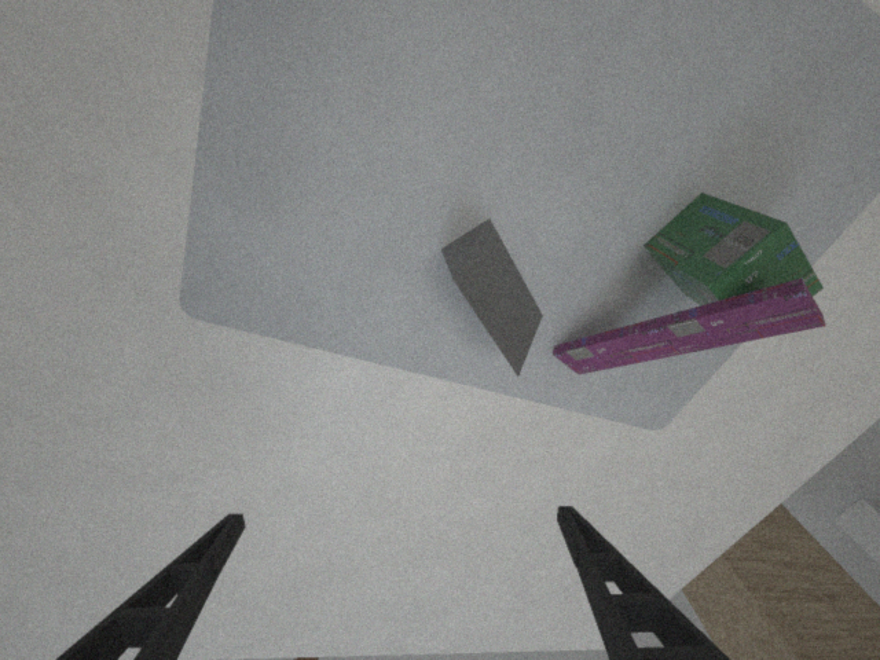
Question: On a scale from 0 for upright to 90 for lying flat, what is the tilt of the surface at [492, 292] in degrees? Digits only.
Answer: 39

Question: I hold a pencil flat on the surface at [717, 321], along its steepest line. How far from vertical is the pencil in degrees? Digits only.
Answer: 54

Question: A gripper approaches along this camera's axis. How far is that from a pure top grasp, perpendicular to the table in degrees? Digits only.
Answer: 33

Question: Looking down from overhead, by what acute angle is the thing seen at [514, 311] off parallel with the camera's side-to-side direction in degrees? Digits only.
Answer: 59

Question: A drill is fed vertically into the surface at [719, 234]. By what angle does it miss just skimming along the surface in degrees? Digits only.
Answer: 0

